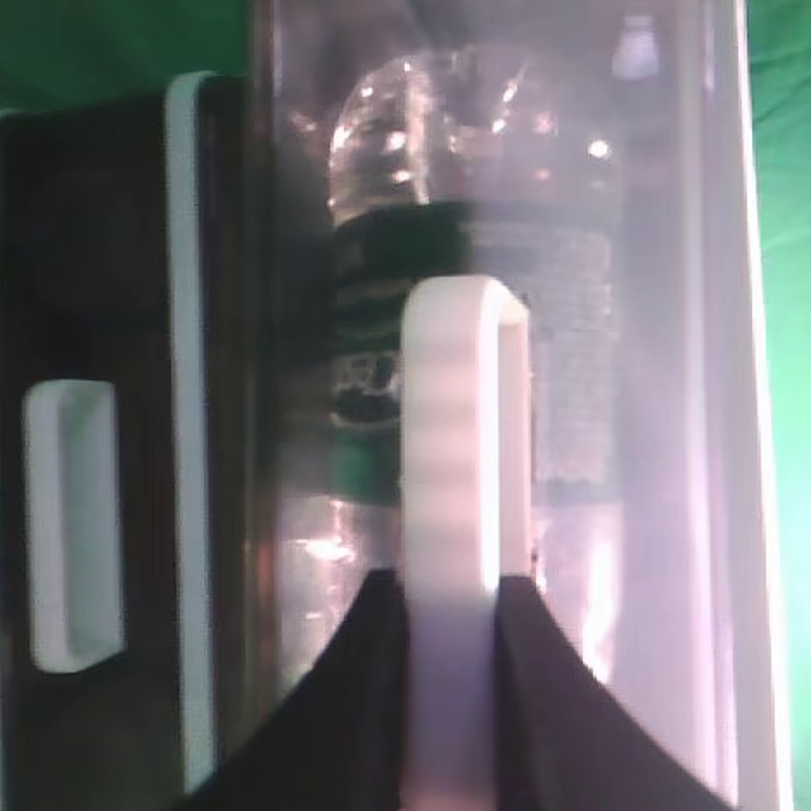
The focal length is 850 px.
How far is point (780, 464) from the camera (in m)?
0.463
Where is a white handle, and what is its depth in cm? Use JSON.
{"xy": [73, 517], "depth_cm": 29.0}
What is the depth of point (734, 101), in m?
0.254
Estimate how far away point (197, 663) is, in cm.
29.3
